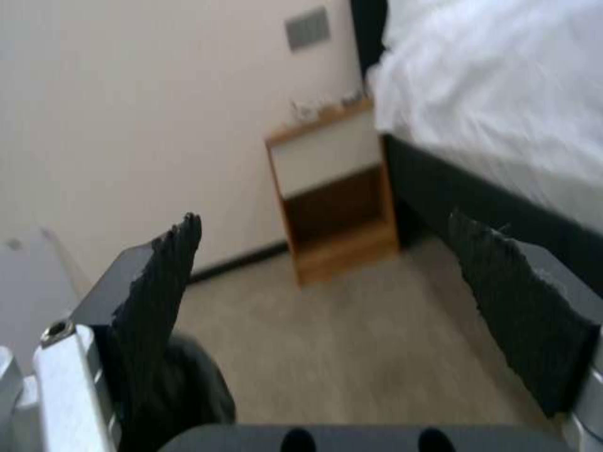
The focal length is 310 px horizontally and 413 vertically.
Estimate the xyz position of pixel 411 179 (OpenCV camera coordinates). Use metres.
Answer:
(0.309, -0.094, 0.878)

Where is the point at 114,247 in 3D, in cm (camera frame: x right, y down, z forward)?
(-89.4, 8.9, 145.4)

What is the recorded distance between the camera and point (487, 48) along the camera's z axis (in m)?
0.398

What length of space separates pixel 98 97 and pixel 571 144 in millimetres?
1529

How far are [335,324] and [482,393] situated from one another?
1.345ft

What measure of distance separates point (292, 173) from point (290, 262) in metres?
0.397

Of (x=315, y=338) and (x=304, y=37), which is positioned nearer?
(x=315, y=338)

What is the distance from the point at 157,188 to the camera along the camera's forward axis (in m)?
1.385

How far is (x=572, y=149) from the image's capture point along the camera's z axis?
0.277 metres

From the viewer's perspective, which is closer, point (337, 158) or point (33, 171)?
point (337, 158)

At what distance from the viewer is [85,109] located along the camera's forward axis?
129.6 centimetres

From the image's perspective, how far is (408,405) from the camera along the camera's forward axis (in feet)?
2.096

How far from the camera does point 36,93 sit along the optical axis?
4.193 ft

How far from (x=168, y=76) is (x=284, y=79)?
47.8cm

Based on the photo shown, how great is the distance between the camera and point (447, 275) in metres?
0.938

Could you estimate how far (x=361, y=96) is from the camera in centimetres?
109.9

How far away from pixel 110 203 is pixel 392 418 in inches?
53.59

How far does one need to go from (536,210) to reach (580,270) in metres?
0.077

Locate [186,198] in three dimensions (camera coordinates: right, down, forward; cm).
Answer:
(-52.9, -8.3, 139.9)

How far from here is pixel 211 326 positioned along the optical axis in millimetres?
1149

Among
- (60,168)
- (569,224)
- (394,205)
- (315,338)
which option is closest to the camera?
(569,224)

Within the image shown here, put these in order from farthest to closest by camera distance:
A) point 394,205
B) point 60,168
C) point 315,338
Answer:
point 60,168
point 394,205
point 315,338
